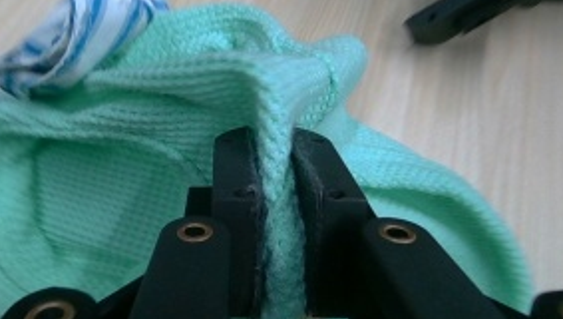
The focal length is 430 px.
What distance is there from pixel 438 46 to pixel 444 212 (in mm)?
96

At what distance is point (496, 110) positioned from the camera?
208mm

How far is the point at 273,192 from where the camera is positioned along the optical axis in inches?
3.60

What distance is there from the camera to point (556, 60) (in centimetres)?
23.3

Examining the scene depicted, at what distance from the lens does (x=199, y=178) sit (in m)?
0.115

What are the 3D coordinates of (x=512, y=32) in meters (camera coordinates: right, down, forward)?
(0.119, -0.066, 0.236)

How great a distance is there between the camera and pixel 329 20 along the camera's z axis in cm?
20.9

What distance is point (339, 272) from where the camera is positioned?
3.21 inches

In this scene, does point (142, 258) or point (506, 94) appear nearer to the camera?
point (142, 258)

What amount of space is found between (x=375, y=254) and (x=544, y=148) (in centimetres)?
17.0

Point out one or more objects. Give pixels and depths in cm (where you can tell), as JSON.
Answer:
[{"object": "green cloth", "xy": [108, 188], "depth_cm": 12.1}, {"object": "striped fabric", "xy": [78, 8]}]

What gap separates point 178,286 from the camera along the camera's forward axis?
58 millimetres

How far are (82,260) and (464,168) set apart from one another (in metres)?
0.152

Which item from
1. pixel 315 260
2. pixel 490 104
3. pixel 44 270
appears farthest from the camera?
pixel 490 104

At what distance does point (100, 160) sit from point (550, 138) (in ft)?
0.635

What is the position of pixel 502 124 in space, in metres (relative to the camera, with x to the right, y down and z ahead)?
(0.098, -0.016, 0.205)

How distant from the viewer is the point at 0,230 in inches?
4.19

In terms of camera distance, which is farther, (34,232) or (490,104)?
(490,104)
